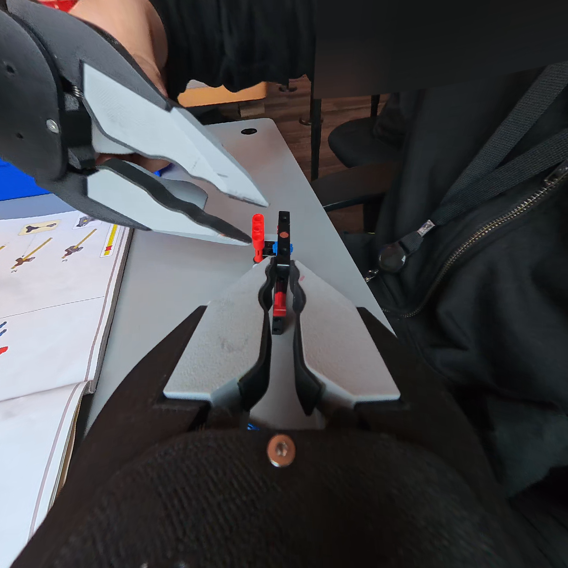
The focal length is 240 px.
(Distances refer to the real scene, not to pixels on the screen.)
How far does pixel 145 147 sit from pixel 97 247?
21.8cm

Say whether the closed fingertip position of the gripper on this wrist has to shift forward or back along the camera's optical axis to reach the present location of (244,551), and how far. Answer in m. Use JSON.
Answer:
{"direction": "back", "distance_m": 0.114}

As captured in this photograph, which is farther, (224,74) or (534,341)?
(224,74)

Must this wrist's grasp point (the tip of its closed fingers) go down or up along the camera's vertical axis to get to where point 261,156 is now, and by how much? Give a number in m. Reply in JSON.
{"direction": "up", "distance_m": 0.219}

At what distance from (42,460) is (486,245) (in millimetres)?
335

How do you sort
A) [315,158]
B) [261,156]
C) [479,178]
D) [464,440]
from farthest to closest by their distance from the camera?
[315,158] → [261,156] → [479,178] → [464,440]

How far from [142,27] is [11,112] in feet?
0.316

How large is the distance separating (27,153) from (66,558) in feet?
0.600

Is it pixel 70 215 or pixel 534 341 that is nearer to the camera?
pixel 534 341

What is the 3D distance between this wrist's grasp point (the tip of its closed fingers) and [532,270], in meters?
0.173

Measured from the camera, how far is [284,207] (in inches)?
12.92

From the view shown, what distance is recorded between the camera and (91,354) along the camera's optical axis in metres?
0.195

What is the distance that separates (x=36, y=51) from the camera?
0.342 ft

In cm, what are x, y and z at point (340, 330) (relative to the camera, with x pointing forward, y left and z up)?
(8.4, -2.0, -1.7)

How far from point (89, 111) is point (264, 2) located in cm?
19.6

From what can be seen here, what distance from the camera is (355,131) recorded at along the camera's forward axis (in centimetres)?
111.9

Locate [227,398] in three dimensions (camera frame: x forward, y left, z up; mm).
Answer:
(65, 16, -31)

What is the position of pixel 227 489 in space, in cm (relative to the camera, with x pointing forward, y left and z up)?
(4.4, 1.1, -3.8)

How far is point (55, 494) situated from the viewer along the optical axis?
13.7cm

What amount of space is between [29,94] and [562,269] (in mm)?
313

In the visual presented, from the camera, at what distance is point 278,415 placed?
167mm

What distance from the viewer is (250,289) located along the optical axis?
0.343 ft

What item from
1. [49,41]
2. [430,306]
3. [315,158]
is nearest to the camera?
[49,41]

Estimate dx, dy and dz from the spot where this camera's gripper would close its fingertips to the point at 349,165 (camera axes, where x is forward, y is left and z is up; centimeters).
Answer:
(84.2, -27.5, 48.1)

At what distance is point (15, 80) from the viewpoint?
11.2 centimetres

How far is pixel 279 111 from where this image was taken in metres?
2.605
